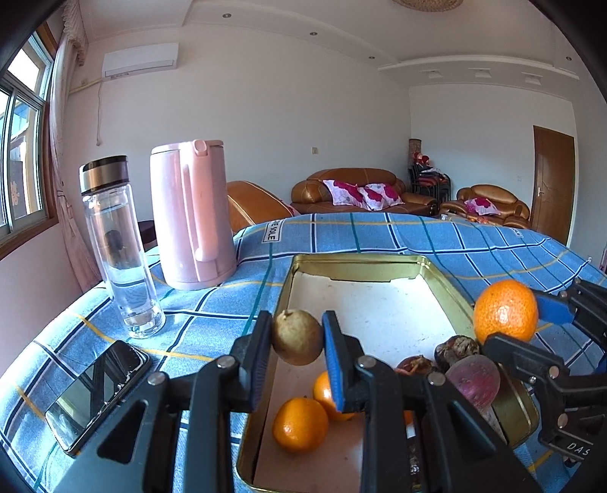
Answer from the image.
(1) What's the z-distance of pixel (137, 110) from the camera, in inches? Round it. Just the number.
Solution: 59
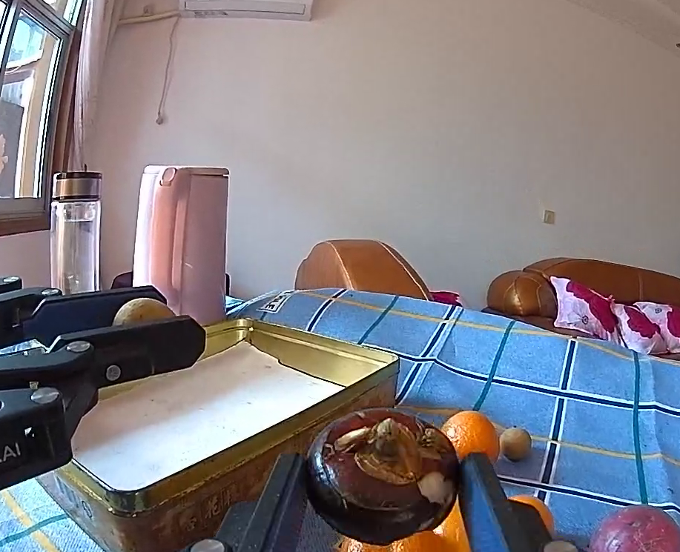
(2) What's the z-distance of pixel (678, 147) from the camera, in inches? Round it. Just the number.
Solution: 114
